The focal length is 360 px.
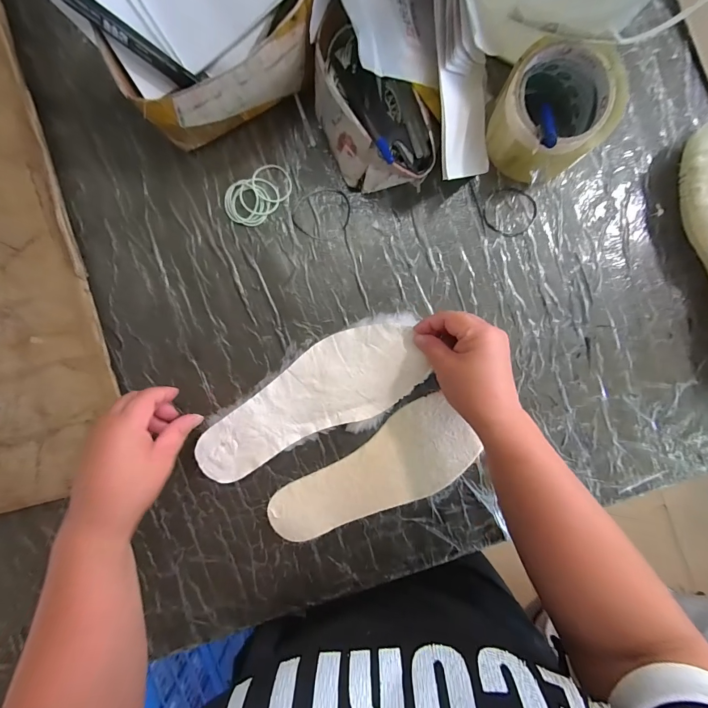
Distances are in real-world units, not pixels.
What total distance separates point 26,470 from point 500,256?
1.919ft

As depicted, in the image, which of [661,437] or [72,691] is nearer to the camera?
[72,691]

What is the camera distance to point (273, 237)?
0.395m

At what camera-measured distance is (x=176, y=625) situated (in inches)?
16.44

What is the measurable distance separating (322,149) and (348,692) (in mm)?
464

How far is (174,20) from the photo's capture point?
307 mm

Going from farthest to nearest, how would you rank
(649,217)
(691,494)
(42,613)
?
(691,494) → (649,217) → (42,613)

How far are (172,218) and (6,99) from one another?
187 mm

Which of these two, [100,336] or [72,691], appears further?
[100,336]

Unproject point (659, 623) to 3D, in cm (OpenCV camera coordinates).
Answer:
(21.2, 18.7, 24.6)

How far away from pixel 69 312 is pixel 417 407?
395 mm

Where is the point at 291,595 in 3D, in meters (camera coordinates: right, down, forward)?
(-0.073, 0.279, 0.411)

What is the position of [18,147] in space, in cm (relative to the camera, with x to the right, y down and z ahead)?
(-34.7, -21.4, 36.8)

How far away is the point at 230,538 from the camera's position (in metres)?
0.416

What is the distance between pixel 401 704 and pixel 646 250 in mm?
459

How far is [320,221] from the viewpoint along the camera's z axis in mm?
394

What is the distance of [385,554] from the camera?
40.8 centimetres

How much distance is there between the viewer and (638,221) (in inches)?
14.81

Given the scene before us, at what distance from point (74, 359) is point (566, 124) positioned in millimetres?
590

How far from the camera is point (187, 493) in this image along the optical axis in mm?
417

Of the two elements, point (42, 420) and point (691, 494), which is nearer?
point (42, 420)

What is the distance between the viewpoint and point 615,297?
38.4cm

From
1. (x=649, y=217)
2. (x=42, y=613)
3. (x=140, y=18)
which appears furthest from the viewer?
(x=649, y=217)
